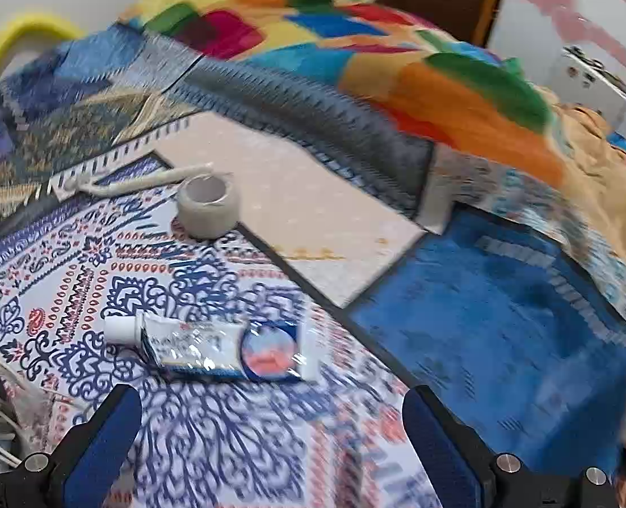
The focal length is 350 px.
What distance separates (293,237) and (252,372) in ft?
0.296

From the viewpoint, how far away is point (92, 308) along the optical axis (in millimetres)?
159

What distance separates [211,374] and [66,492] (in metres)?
0.093

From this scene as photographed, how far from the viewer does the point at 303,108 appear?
348 millimetres

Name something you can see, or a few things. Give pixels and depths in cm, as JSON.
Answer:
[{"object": "squashy tube", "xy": [216, 347], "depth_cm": 14.7}]

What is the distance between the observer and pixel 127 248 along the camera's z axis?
0.616 feet

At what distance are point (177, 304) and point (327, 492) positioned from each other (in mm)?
117

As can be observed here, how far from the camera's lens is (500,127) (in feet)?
0.946

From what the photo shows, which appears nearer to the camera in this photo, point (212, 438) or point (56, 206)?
point (212, 438)

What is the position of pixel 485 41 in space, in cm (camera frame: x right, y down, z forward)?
(93.3, -113.6, 143.0)

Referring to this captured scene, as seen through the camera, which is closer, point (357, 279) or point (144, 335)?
point (144, 335)

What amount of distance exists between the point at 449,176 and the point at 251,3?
0.504m

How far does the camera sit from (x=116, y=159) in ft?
0.791

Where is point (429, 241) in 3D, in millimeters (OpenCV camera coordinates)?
(79, -10, 228)

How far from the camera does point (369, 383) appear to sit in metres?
0.159

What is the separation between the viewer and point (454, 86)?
0.303 meters

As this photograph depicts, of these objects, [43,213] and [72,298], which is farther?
[43,213]

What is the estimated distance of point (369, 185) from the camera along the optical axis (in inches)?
13.13
